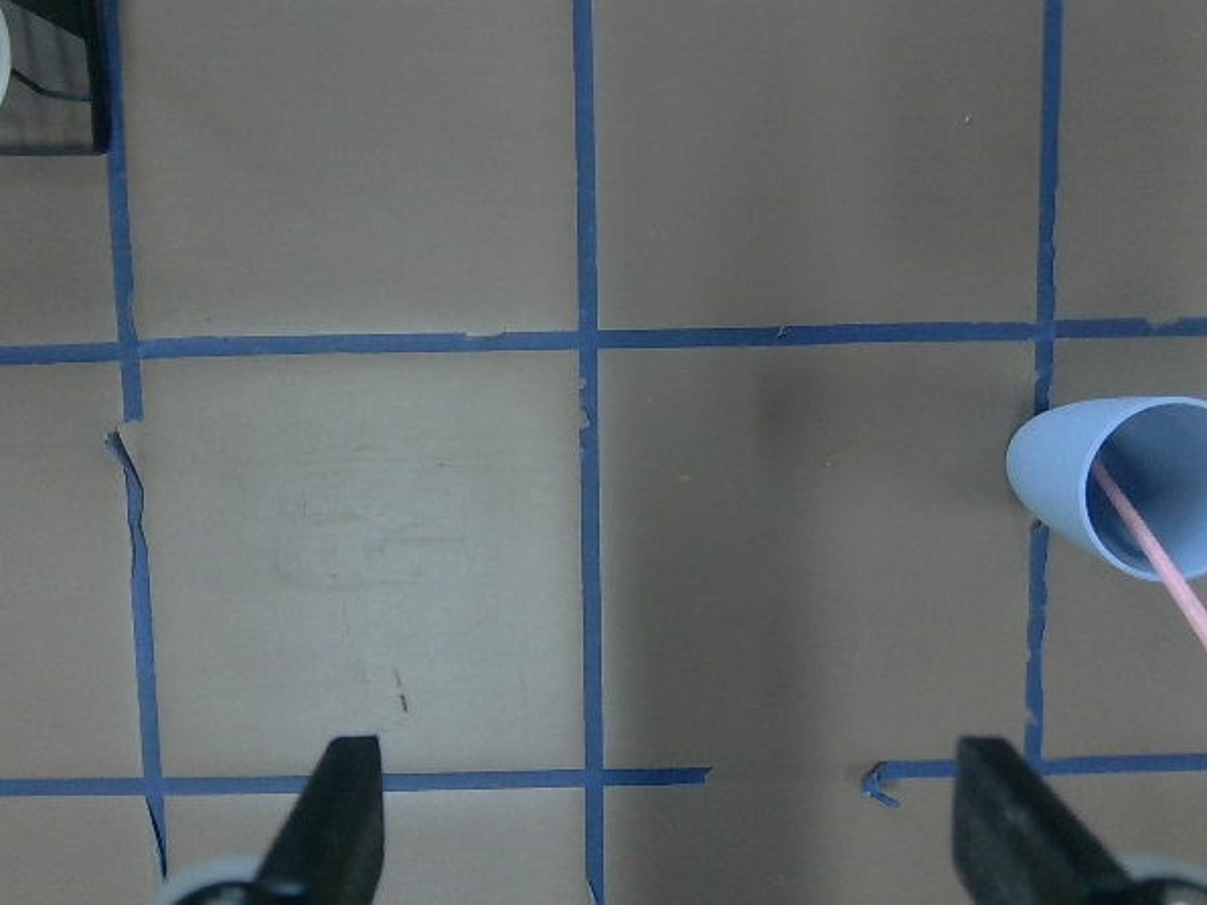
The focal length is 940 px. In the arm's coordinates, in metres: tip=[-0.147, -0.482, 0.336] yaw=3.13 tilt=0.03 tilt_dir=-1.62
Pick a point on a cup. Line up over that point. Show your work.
Cup: pixel (1161, 444)
Spot straight below the gripper: (612, 480)
Gap right in the image: about 0.265 m
Gap up in the image: about 0.022 m
Image right, in the arm's axes = (cos(yaw), sin(yaw)) = (cos(3.13), sin(3.13)) = (-1.000, 0.012)
Image up, in the arm's axes = (-sin(yaw), cos(yaw)) = (-0.012, -1.000)
Move = gap right * image right + gap up * image up = 0.265 * (-1.000, 0.012) + 0.022 * (-0.012, -1.000) = (-0.265, -0.019) m
Target = tip + move = (-0.147, -0.482) + (-0.265, -0.019) = (-0.412, -0.501) m
Distance to move = sqrt((-0.265)^2 + (-0.019)^2) = 0.266 m
Lined up before the move (within 0.02 m)? 0.266 >= 0.02, so no
